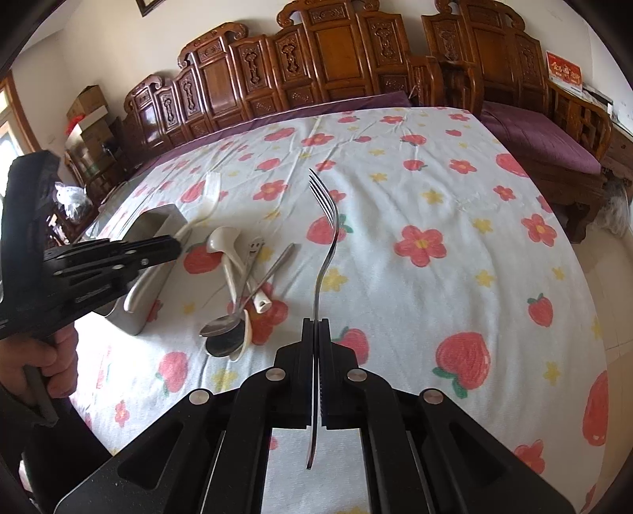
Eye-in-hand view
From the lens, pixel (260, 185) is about 15.3 in away.
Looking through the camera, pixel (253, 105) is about 44.1 in away.
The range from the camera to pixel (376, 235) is 10.2 in.
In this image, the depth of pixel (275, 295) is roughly 9.6 in.
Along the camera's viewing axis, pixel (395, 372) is 6.7 in out.
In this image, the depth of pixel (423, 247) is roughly 9.2 in.
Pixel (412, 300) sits 8.0 in from the camera.
